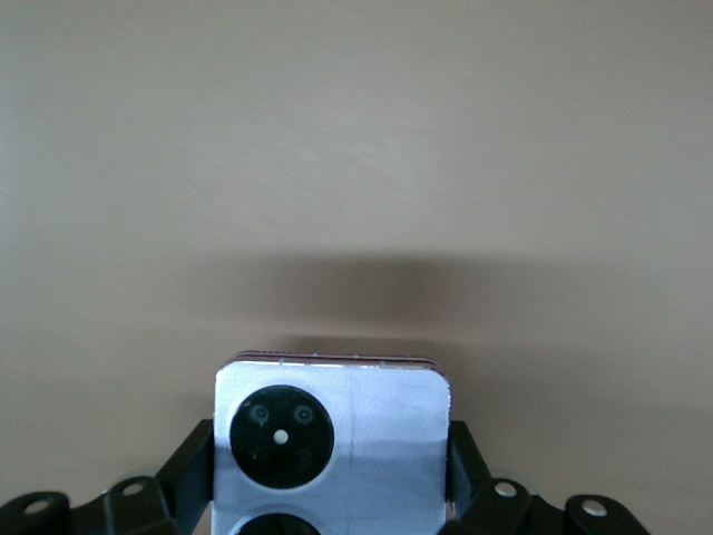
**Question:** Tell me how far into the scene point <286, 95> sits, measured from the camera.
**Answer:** About 18.7 cm.

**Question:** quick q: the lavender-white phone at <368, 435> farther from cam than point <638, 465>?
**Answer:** No

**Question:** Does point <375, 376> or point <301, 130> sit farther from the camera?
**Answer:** Point <301, 130>, I'd say.

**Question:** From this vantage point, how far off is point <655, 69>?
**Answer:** Its depth is about 18.3 cm.

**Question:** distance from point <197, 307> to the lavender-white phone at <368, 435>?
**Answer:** They're about 10.8 cm apart.

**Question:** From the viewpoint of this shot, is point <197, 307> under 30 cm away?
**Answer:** Yes

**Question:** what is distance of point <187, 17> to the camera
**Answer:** Somewhere near 18.4 cm.

